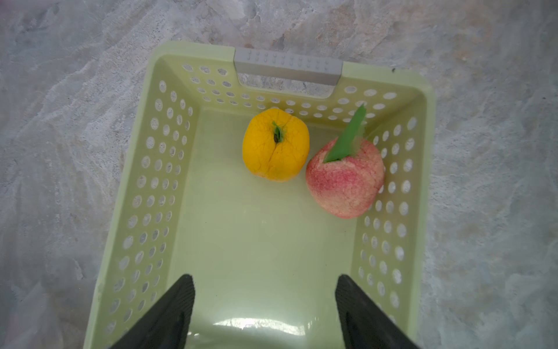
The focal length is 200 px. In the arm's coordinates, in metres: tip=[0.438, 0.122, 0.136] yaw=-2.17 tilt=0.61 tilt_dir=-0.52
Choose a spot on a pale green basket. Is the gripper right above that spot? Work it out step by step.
Pale green basket: at (141, 169)
Where the gripper would land: (273, 240)
Gap right in the image: about -0.104 m
Gap up in the image: about 0.062 m
Image right, in the arm's axes = (cos(yaw), sin(yaw)) = (cos(-2.17), sin(-2.17)) = (-0.564, -0.826)
Image up, in the arm's axes = (-sin(yaw), cos(yaw)) = (0.826, -0.564)
Move = gap right * image right + gap up * image up = -0.104 * (-0.564, -0.826) + 0.062 * (0.826, -0.564) = (0.110, 0.051) m
Target = tip + move = (0.438, 0.122) + (0.110, 0.051) = (0.548, 0.173) m
Length of the move = sqrt(0.110^2 + 0.051^2) = 0.121 m
Lined up (within 0.02 m)? 0.121 >= 0.02, so no
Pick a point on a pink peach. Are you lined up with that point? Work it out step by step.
Pink peach: at (344, 181)
Where the gripper would land: (273, 240)
Gap right in the image: about 0.059 m
Gap up in the image: about 0.055 m
Image right, in the arm's axes = (cos(yaw), sin(yaw)) = (cos(-2.17), sin(-2.17)) = (-0.564, -0.826)
Image up, in the arm's axes = (-sin(yaw), cos(yaw)) = (0.826, -0.564)
Move = gap right * image right + gap up * image up = 0.059 * (-0.564, -0.826) + 0.055 * (0.826, -0.564) = (0.012, -0.080) m
Target = tip + move = (0.438, 0.122) + (0.012, -0.080) = (0.450, 0.042) m
Length of the move = sqrt(0.012^2 + (-0.080)^2) = 0.081 m
Lined up (within 0.02 m)? 0.081 >= 0.02, so no
